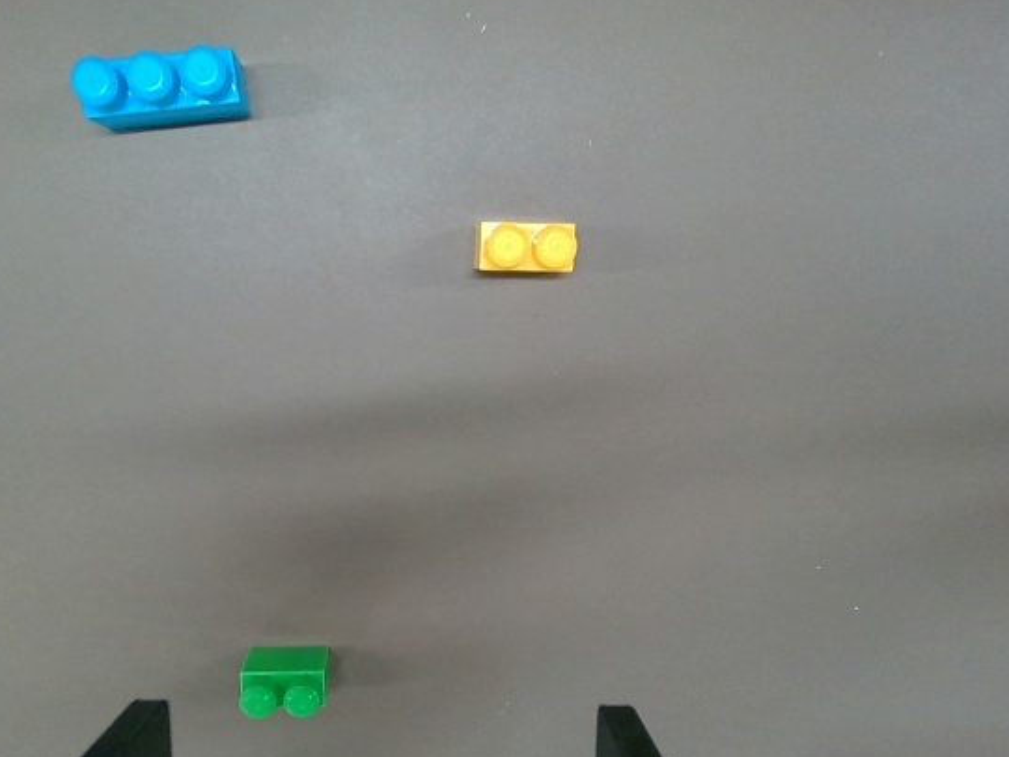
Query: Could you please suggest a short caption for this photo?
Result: Three toy bricks on a grey surface
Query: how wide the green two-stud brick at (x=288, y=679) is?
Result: It's about 4.6 centimeters across.
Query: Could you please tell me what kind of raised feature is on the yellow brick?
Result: Two round studs
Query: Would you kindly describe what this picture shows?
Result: A blue, a yellow and a green toy brick lie spread out on a plain grey surface, with two dark gripper tips showing at the bottom edge.
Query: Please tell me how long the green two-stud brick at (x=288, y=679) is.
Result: 6.7 centimeters, roughly.
